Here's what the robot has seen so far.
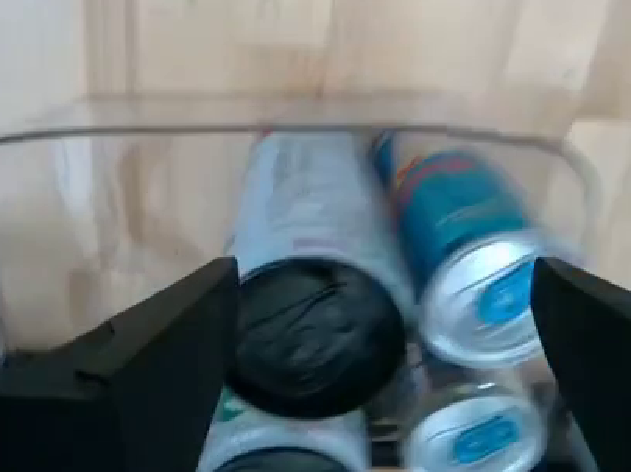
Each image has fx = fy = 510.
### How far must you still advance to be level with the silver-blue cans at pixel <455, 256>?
about 51 millimeters

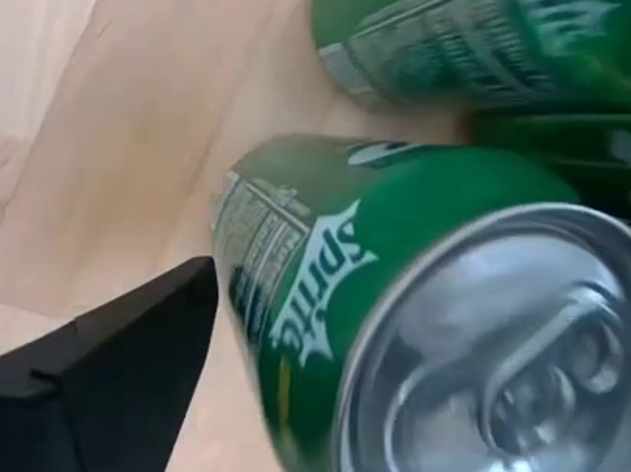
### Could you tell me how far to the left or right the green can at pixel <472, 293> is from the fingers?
7 millimeters right

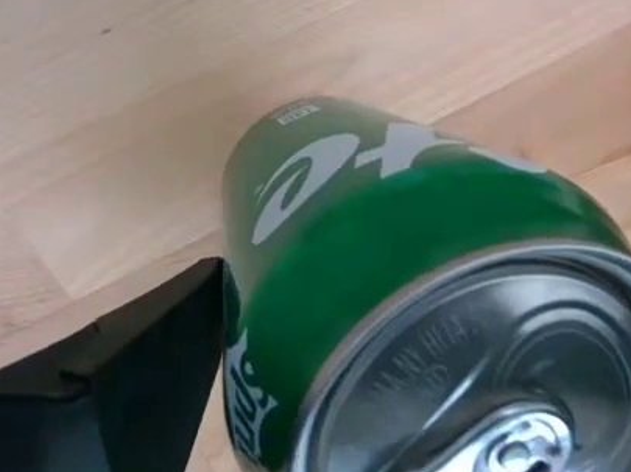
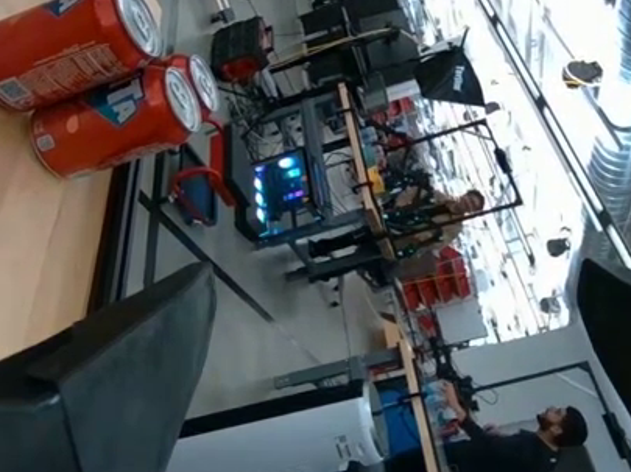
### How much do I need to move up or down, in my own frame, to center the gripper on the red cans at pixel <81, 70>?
15 millimeters up

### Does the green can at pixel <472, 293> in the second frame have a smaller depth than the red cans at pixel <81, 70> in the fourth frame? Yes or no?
yes

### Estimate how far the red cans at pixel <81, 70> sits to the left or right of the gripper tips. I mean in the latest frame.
200 millimeters left

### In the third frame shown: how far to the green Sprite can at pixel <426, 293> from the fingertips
about 46 millimeters

